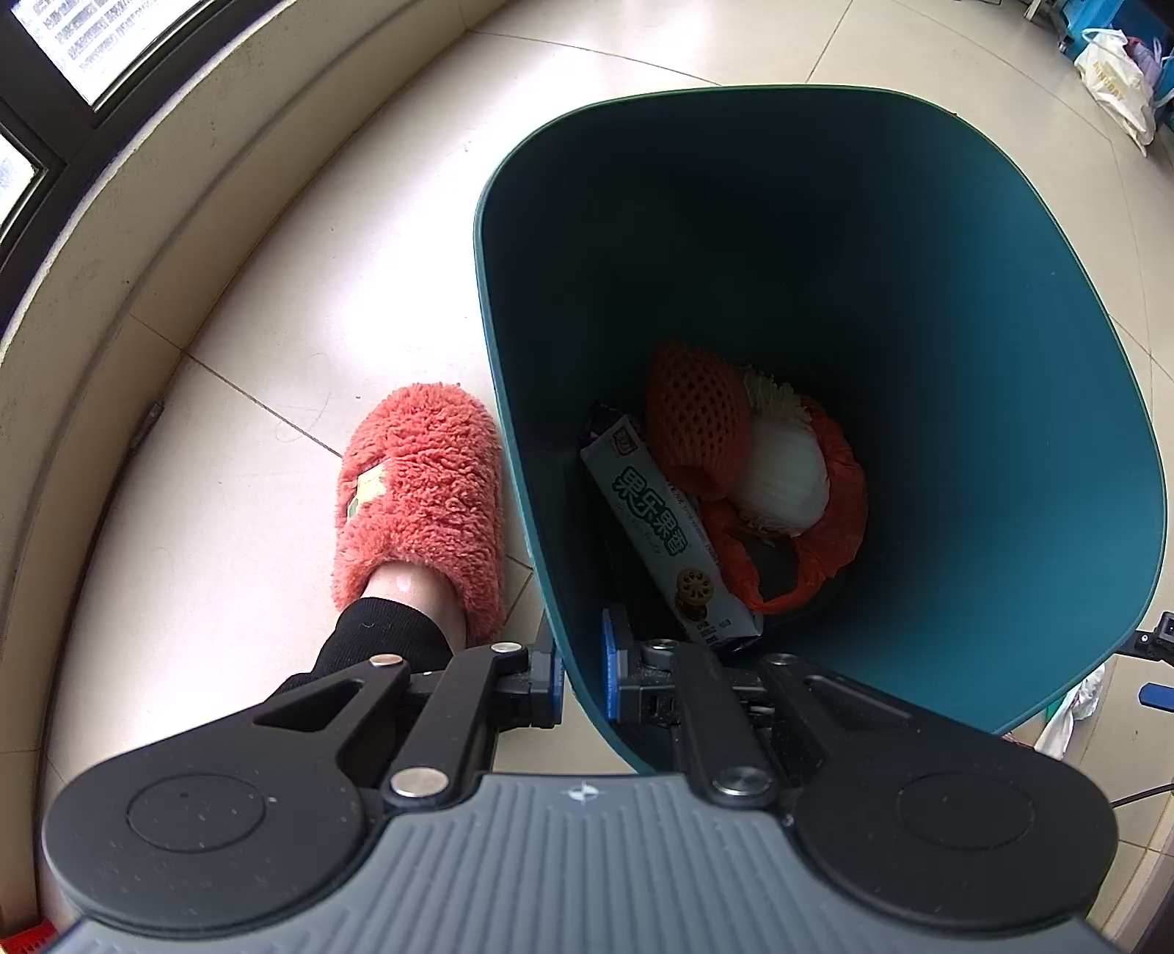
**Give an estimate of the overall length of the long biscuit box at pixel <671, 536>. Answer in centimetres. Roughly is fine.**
Probably 16 cm.

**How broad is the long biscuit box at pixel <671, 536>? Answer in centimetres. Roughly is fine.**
My estimate is 5 cm.

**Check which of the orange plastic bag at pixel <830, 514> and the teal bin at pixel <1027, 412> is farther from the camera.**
The more distant is the orange plastic bag.

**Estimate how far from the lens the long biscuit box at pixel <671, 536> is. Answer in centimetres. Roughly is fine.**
The depth is 36 cm.

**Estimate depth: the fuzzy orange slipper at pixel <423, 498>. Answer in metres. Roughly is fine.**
Close to 0.36 m.

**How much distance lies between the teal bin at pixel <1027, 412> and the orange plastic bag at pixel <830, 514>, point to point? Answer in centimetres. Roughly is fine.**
It's about 19 cm.

